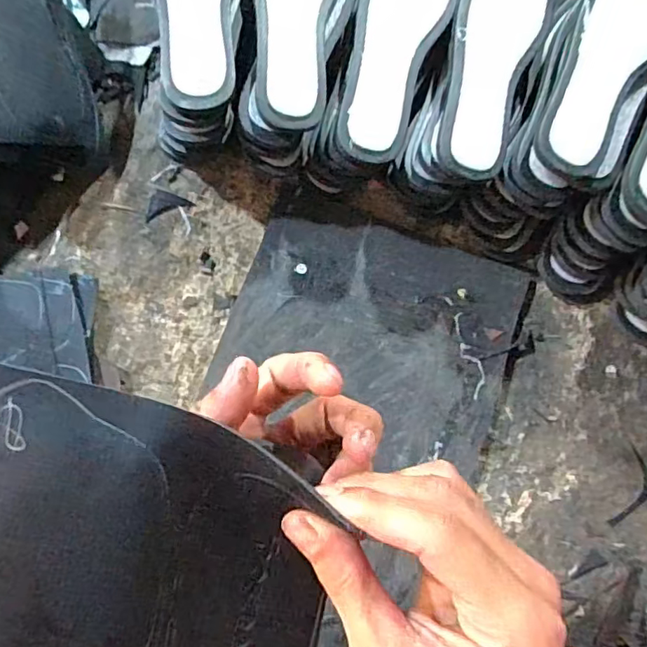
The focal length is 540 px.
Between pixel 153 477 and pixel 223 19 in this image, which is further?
pixel 223 19

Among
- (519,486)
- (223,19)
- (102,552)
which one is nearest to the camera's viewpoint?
(102,552)

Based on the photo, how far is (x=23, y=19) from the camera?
499mm

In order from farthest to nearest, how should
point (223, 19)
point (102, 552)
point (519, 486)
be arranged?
point (519, 486) → point (223, 19) → point (102, 552)

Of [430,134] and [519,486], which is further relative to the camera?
[519,486]

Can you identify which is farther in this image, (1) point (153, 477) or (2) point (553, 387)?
(2) point (553, 387)

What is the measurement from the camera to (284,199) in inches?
24.29

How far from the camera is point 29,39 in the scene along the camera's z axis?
501mm

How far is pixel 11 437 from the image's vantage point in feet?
0.575

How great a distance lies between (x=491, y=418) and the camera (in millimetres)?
577

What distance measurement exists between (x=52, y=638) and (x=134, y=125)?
54.5 cm

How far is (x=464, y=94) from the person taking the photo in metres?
0.515

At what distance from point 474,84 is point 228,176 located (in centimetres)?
27.1

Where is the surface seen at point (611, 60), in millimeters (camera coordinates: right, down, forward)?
(278, -255, 541)

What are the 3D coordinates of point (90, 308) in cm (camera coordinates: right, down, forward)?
(-23.9, -1.5, 53.8)

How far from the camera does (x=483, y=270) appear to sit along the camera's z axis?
61.0 centimetres

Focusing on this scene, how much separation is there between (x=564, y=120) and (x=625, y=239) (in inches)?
5.39

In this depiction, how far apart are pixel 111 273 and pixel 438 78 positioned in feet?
1.285

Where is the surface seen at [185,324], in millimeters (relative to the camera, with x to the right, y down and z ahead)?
(-147, 1, 563)

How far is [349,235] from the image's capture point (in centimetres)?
60.3

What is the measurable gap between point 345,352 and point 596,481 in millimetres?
296

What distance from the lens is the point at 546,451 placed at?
58.7cm

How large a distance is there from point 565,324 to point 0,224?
0.650 metres
